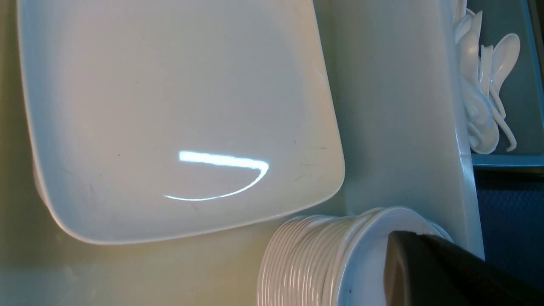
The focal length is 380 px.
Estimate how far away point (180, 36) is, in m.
0.296
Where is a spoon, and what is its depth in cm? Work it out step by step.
Position in the image: (507, 48)
Opposite edges: (495, 104), (510, 33)
Size in the image = sqrt((510 - 495)**2 + (104 - 33)**2) = 73 px
Physical size ~ 9.0 cm
Distance = focal length * physical size / size in the image = 380 * 9.0 / 73 = 46.8 cm
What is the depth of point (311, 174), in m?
0.318
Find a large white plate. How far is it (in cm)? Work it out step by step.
Position in the image: (185, 139)
Opposite edges: (29, 126), (330, 97)
Size in the image = sqrt((330 - 29)**2 + (126 - 97)**2) = 302 px
Physical size ~ 22.1 cm
Distance = focal length * physical size / size in the image = 380 * 22.1 / 302 = 27.8 cm
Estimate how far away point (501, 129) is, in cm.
48.6
